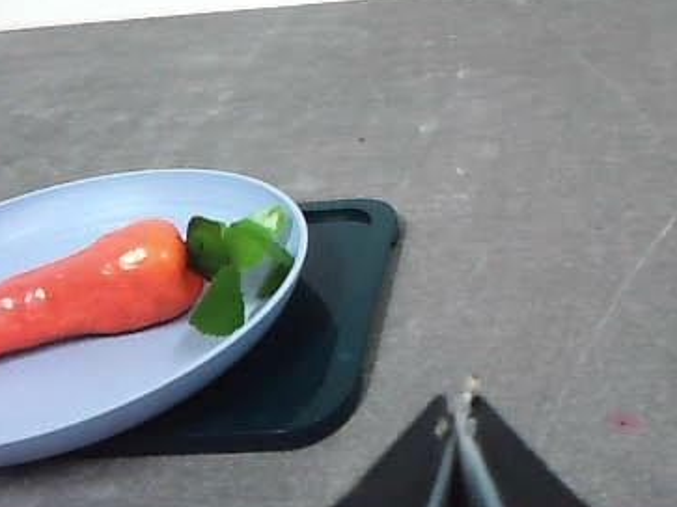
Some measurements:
[request] Which one is more distant from the lens: pixel (457, 496) or the blue plate at pixel (13, 399)? Tell me briefly. Answer "absent" if you can't see it.
[reply] The blue plate at pixel (13, 399) is further away.
[request] Point to a carrot. Answer "absent" if you can't see it.
[reply] (34, 306)
